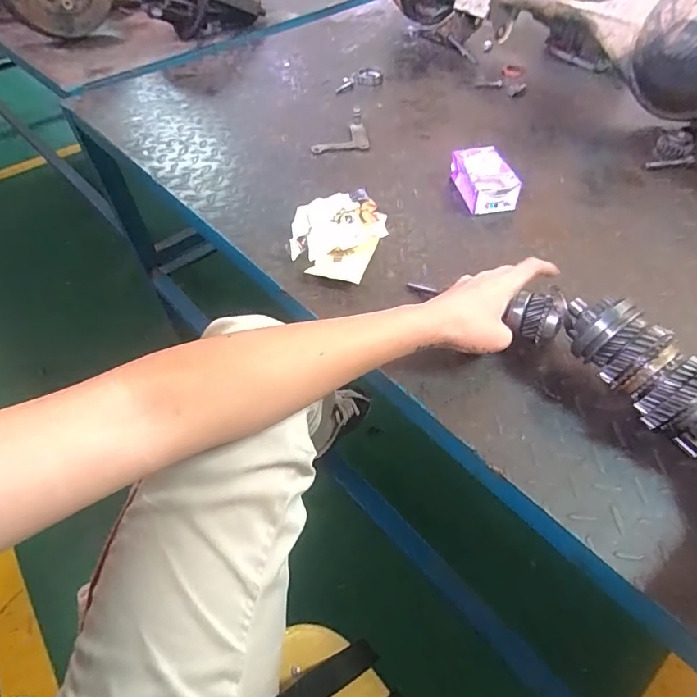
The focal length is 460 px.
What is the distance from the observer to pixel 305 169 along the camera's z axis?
0.726 metres

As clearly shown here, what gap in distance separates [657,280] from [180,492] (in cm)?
54.8

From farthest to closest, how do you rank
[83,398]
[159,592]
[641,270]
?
[641,270] → [159,592] → [83,398]

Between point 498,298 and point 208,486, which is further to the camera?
point 498,298

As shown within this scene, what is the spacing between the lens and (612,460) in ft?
1.326

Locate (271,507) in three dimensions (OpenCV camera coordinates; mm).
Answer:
(-65, 135, 394)

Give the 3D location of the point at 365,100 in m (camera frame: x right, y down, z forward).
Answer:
(0.031, -0.458, 0.858)

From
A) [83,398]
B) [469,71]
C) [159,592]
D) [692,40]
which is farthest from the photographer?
[469,71]

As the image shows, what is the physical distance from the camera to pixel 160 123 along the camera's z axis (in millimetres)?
830

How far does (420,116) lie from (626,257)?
45.0 centimetres

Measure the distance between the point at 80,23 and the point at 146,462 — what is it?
1.244m

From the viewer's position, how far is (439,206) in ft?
2.147

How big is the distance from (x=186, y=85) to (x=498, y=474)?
0.937 metres

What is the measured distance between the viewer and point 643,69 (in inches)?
26.56

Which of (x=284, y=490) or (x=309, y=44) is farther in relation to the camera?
(x=309, y=44)

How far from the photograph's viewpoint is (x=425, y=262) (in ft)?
1.897

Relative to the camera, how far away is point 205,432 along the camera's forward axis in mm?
330

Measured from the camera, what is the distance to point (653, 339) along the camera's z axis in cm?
39.6

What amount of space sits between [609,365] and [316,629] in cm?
43.7

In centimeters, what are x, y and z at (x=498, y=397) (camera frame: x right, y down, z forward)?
(14.4, 4.7, 44.7)

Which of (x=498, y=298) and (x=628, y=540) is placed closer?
(x=628, y=540)

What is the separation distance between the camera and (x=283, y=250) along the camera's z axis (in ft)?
1.925

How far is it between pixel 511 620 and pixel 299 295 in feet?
1.823
